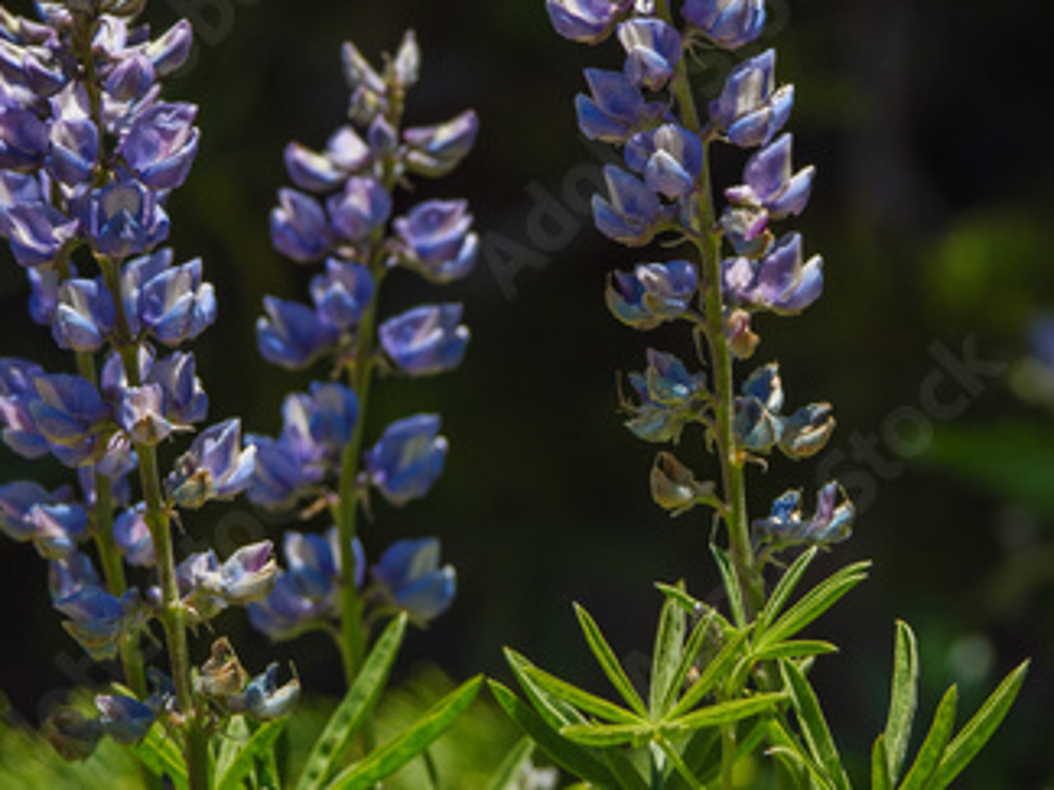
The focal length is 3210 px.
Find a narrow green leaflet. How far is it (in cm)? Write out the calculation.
Location: (567, 690)
Edges: (505, 658), (632, 723)
Size in pixels = sqrt((632 - 505)^2 + (723 - 658)^2) = 143 px
Actual size ≈ 2.4 cm
Distance from the camera = focal length * actual size / size in pixels = 3210 * 2.4 / 143 = 53.9 cm
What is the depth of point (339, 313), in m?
0.603
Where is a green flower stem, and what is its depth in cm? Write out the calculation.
Location: (349, 453)
Edges: (349, 681), (395, 89)
Size in pixels = sqrt((395 - 349)^2 + (681 - 89)^2) = 594 px
Actual size ≈ 11.1 cm
Distance from the camera = focal length * actual size / size in pixels = 3210 * 11.1 / 594 = 60.0 cm
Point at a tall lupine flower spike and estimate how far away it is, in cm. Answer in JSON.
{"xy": [678, 134], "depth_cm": 54.2}
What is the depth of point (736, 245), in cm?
55.7
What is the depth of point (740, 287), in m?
0.559
